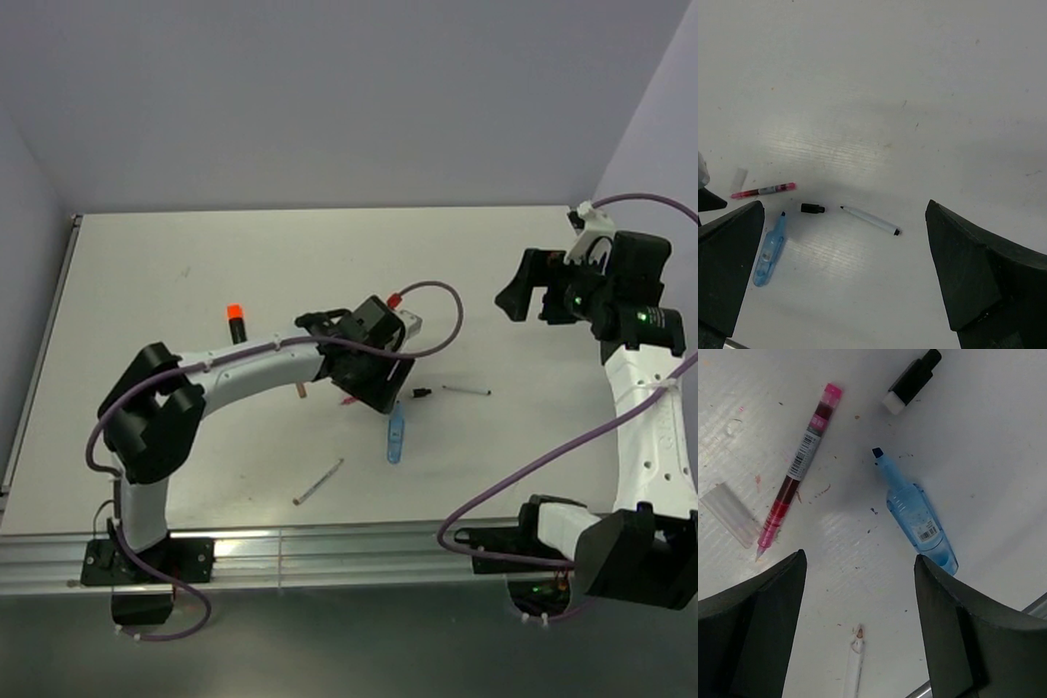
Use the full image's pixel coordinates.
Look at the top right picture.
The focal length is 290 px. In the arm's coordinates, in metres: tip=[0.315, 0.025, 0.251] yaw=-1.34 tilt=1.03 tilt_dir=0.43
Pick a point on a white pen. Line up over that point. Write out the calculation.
White pen: pixel (870, 220)
Going straight down, the gripper lands at: (907, 207)
Offset right in the image ≈ -0.049 m
Offset up in the image ≈ -0.016 m
Image right, in the arm's axes = (cos(yaw), sin(yaw)) = (cos(-1.34), sin(-1.34)) = (0.229, -0.973)
Image up, in the arm's axes = (-sin(yaw), cos(yaw)) = (0.973, 0.229)
Move = offset right · image right + offset up · image up = -0.049 · (0.229, -0.973) + (-0.016) · (0.973, 0.229) = (-0.027, 0.044) m
New position = tip + move = (0.315, 0.025) + (-0.027, 0.044) = (0.288, 0.069) m
Length of the move = √((-0.027)² + 0.044²) = 0.052 m
Already lined up (within 0.02 m)? 0.052 ≥ 0.02, so no
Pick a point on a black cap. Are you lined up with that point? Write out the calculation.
Black cap: pixel (812, 208)
Going straight down, the gripper lands at: (907, 207)
Offset right in the image ≈ -0.134 m
Offset up in the image ≈ 0.000 m
Image right, in the arm's axes = (cos(yaw), sin(yaw)) = (cos(-1.34), sin(-1.34)) = (0.229, -0.973)
Image up, in the arm's axes = (-sin(yaw), cos(yaw)) = (0.973, 0.229)
Move = offset right · image right + offset up · image up = -0.134 · (0.229, -0.973) + 0.000 · (0.973, 0.229) = (-0.031, 0.130) m
New position = tip + move = (0.315, 0.025) + (-0.031, 0.130) = (0.284, 0.155) m
Length of the move = √((-0.031)² + 0.130²) = 0.134 m
Lined up (within 0.02 m)? 0.134 ≥ 0.02, so no
